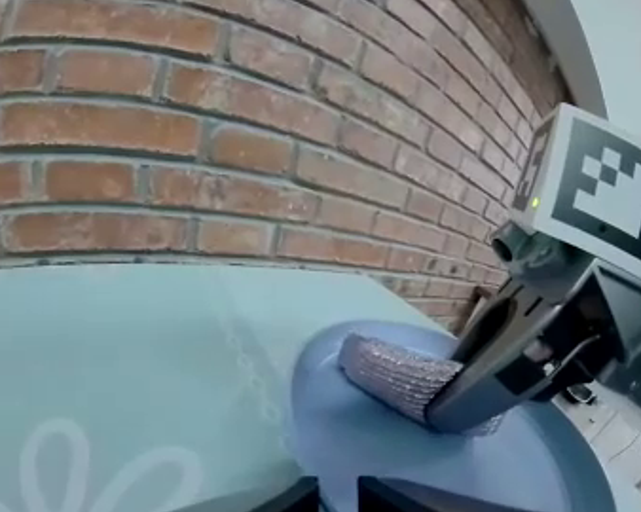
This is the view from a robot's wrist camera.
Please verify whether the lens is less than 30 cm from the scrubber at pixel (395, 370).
Yes
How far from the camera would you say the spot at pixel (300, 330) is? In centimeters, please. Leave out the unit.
26.6
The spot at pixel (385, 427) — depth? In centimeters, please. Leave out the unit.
15.3
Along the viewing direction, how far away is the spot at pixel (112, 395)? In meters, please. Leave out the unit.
0.136
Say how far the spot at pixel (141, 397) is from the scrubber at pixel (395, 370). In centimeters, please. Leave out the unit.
15.7
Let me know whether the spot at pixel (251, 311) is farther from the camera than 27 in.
No
